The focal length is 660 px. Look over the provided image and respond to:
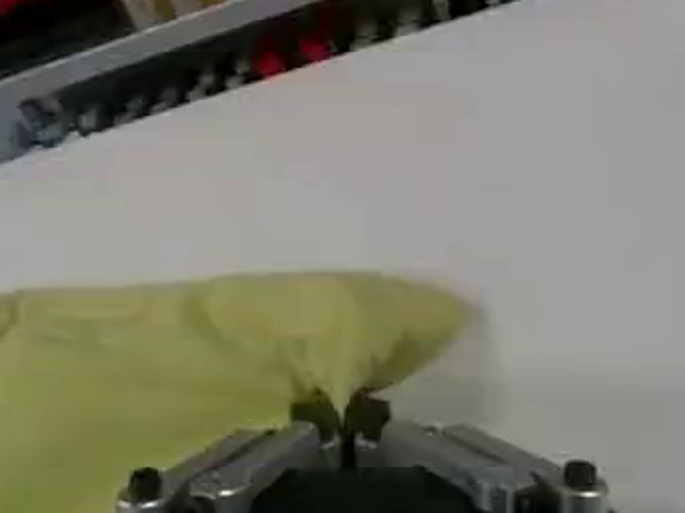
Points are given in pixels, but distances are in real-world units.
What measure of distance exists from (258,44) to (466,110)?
0.833 m

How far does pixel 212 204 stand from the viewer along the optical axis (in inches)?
14.54

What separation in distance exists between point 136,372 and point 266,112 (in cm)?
22.9

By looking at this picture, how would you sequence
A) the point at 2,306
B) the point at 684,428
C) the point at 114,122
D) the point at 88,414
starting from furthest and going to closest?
the point at 114,122 > the point at 2,306 > the point at 88,414 > the point at 684,428

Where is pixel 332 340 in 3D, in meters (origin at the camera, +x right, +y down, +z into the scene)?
(-0.004, 0.031, 0.245)

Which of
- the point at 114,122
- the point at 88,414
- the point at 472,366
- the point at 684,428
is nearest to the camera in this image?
the point at 684,428

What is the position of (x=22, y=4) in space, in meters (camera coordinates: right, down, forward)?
(-0.481, -0.378, 0.984)

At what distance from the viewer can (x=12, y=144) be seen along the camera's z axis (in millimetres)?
1279

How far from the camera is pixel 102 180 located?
0.446m

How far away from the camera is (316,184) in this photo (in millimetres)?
350

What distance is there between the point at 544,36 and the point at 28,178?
0.375 m

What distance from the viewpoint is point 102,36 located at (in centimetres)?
100.4

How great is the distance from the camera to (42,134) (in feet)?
4.081

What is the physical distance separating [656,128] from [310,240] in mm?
161

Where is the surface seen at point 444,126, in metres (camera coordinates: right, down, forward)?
(0.054, -0.069, 0.354)

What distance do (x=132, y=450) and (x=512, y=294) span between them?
0.492 ft

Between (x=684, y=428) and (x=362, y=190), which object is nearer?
(x=684, y=428)

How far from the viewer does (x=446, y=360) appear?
0.230m

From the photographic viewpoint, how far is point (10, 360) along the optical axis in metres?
0.302

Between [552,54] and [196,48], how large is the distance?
3.121ft

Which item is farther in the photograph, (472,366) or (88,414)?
(88,414)

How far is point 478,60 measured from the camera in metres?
0.398

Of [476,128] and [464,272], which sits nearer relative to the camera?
[464,272]
